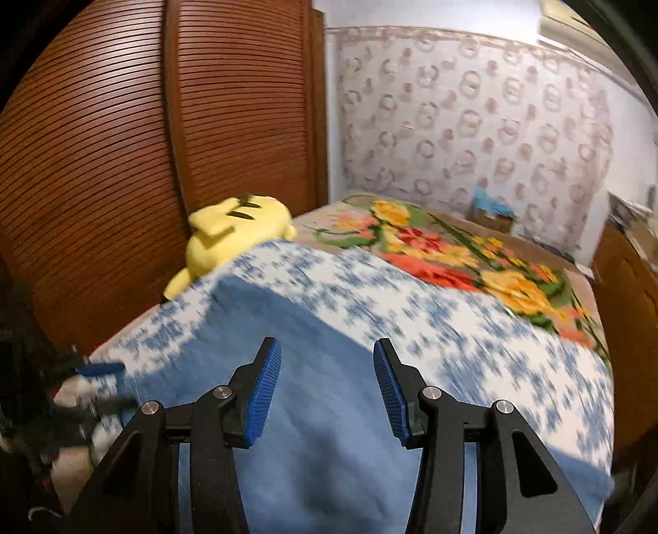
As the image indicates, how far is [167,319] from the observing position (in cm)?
30.4

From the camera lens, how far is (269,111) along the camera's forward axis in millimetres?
837

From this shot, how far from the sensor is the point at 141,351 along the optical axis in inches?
10.08

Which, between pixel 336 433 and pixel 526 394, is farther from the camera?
pixel 526 394

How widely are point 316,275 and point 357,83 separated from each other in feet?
6.455

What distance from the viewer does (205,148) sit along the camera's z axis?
68.5cm

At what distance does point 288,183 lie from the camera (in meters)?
1.087

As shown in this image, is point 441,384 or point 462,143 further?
point 462,143

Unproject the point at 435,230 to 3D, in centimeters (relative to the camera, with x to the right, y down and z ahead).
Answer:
(49.3, -23.2, 106.9)

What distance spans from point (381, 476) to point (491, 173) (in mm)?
1924

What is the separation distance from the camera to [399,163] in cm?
176.9

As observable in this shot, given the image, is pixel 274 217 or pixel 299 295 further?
pixel 274 217

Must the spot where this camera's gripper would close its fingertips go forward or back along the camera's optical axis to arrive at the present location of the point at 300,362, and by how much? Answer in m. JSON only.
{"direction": "forward", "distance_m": 0.083}

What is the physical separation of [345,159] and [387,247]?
1423mm

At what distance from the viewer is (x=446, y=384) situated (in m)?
0.223

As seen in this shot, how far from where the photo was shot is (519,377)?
213 mm

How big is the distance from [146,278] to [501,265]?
4.294 feet

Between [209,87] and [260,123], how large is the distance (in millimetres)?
272

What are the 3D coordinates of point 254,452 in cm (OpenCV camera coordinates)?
(-5.2, 12.3, 14.9)

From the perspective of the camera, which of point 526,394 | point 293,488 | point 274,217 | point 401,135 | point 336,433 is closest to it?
point 293,488

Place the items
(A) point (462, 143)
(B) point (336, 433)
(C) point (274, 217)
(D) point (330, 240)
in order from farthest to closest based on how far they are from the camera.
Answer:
(A) point (462, 143)
(D) point (330, 240)
(C) point (274, 217)
(B) point (336, 433)

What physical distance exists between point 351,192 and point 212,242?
1.784 m

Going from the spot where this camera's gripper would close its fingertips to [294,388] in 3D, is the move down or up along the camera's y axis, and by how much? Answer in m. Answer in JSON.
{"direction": "down", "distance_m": 0.050}

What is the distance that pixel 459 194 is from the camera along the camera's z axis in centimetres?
163.5

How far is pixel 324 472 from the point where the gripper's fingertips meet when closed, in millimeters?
94

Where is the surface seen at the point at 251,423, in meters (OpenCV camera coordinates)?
(-0.023, 0.044, 0.068)

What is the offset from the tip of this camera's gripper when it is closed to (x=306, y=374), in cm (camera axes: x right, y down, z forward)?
(-1.8, 4.1, 7.3)
